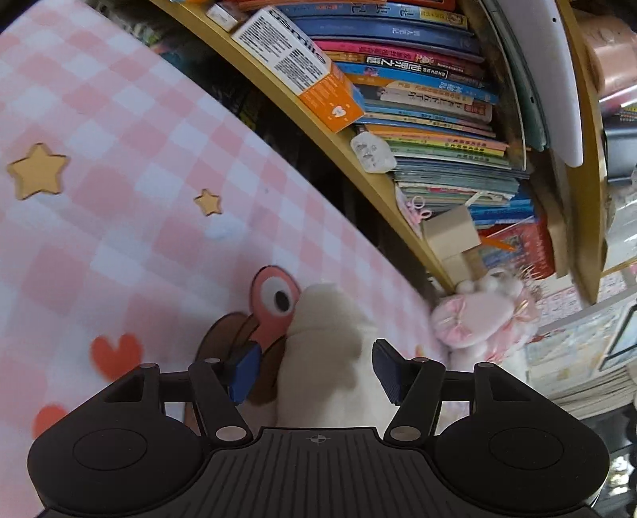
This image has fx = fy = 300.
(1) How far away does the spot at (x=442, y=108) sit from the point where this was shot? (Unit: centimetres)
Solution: 29.8 centimetres.
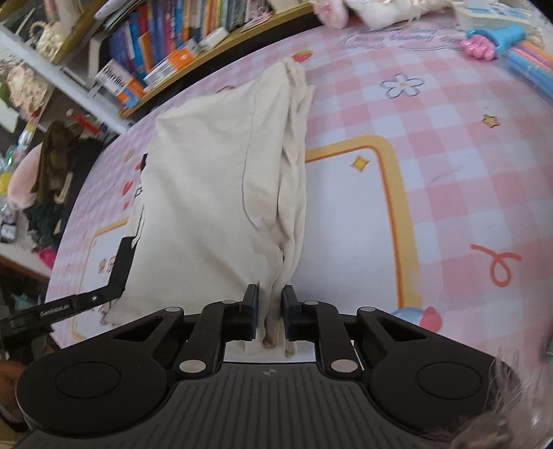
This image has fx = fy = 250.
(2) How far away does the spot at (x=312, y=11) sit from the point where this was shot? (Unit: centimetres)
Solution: 32.7 centimetres.
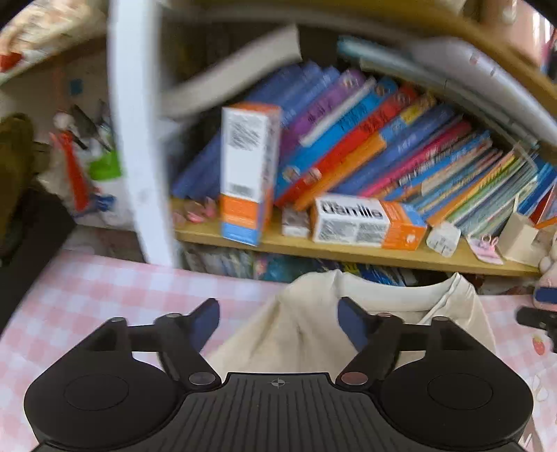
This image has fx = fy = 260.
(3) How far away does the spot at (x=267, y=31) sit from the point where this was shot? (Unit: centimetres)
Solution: 25.3 centimetres.
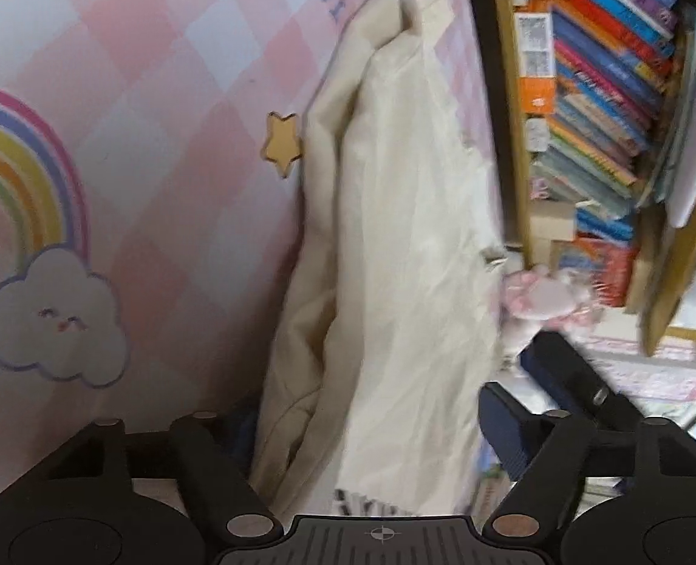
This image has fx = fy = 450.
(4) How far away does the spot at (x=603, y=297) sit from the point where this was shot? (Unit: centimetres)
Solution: 83.6 centimetres.
